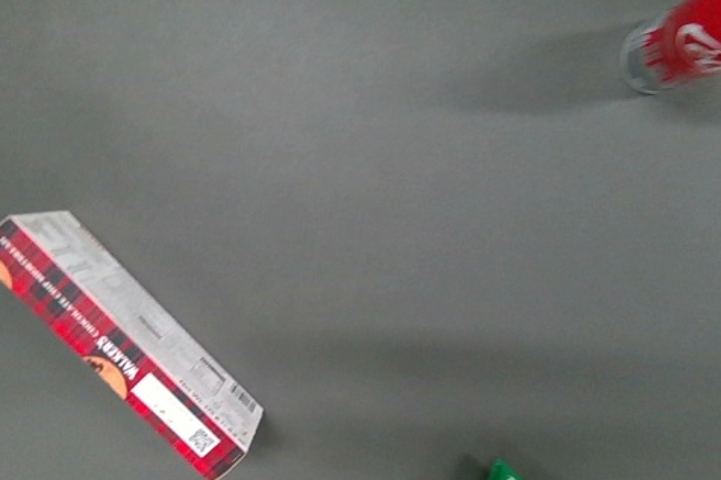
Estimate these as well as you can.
* **more distant: the red bottle or the red cookie box:** the red cookie box
* **the red cookie box measured length:** 0.24m
